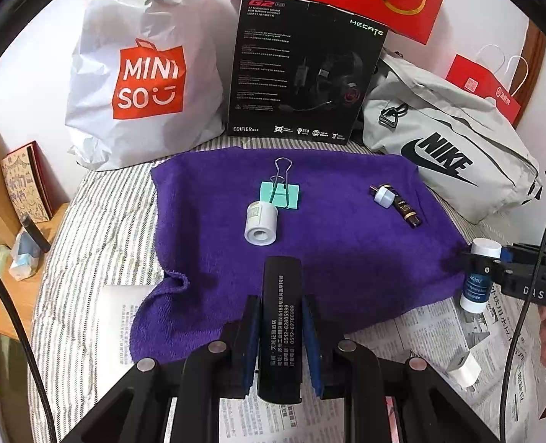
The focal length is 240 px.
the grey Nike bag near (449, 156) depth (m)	0.295
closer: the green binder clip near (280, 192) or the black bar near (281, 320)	black bar
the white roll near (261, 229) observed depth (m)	0.207
